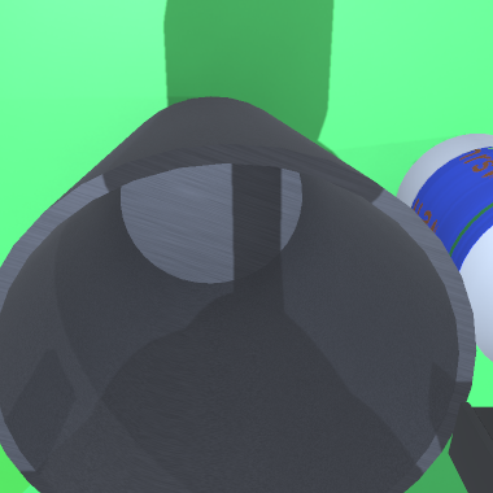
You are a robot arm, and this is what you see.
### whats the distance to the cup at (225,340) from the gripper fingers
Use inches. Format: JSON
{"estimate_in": 3.3}

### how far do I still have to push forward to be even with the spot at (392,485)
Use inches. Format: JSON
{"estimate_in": 0.4}

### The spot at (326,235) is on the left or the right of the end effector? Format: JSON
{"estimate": "right"}

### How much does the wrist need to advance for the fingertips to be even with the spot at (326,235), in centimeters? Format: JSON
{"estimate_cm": 8.4}

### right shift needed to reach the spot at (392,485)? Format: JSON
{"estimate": true}

